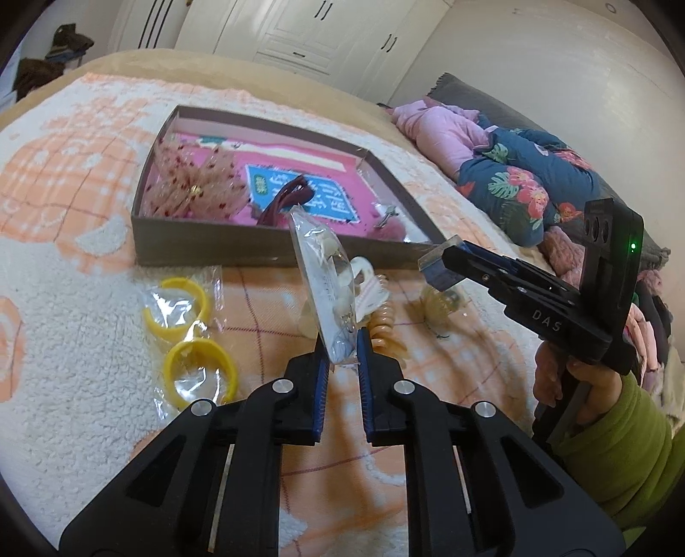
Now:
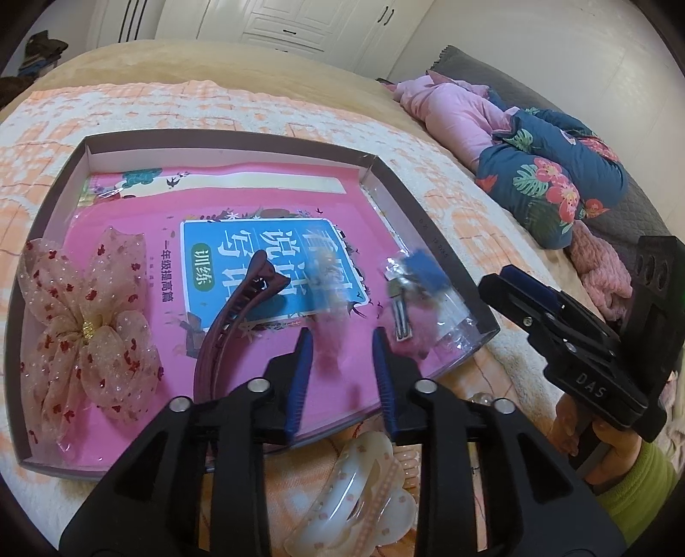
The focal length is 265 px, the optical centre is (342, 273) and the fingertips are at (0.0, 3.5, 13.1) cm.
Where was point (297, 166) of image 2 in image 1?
[314, 151]
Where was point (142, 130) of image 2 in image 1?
[215, 110]
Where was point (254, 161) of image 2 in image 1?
[286, 143]
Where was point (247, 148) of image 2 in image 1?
[282, 134]
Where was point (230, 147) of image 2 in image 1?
[272, 131]
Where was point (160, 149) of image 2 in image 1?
[226, 124]
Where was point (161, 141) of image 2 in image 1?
[227, 119]
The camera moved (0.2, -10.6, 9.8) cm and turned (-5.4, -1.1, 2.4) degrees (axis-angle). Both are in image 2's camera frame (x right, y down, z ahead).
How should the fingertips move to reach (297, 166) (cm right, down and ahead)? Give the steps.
In image 1: (314, 151)
Lens distortion: too large to triangulate
Depth ≈ 24.7 cm
Right of the camera ≈ -4.5 cm
Down from the camera ≈ -10.7 cm
From the fingertips = (right, down, depth) - fingertips = (-4.5, -10.7, 24.7) - (0.0, 3.5, 13.1) = (-4.5, -14.2, 11.6) cm
Would closing now pinch that exact spot? no
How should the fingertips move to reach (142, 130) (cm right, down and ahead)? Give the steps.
In image 1: (215, 110)
Lens distortion: too large to triangulate
Depth ≈ 14.4 cm
Right of the camera ≈ -16.2 cm
Down from the camera ≈ -11.5 cm
From the fingertips = (right, down, depth) - fingertips = (-16.2, -11.5, 14.4) - (0.0, 3.5, 13.1) = (-16.2, -15.0, 1.3) cm
Would closing now pinch that exact spot? no
